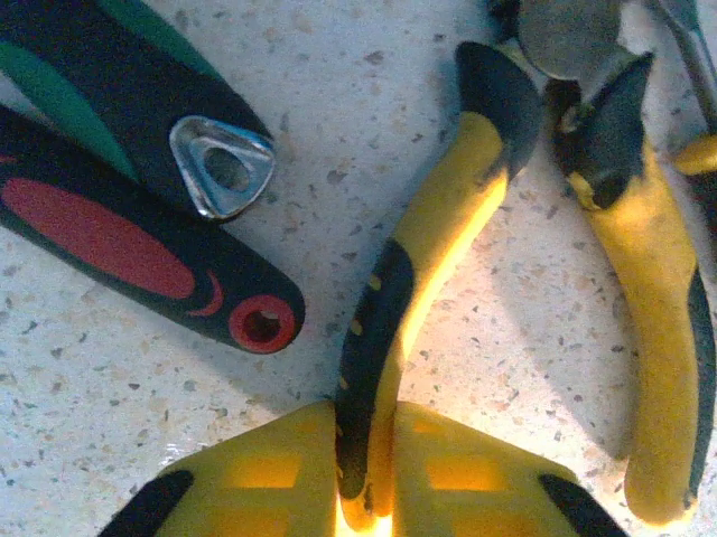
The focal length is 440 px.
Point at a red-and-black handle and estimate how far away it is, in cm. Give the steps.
Pixel: (180, 265)
Edges: (111, 285), (159, 201)
Size in pixels = √((159 - 111)² + (285 - 201)²) = 97 px
Physical size ≈ 1.6 cm
Depth = focal length × physical size / size in pixels = 440 × 1.6 / 97 = 7.3 cm
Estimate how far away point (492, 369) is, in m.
0.10
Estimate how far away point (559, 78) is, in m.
0.07
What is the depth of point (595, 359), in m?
0.10
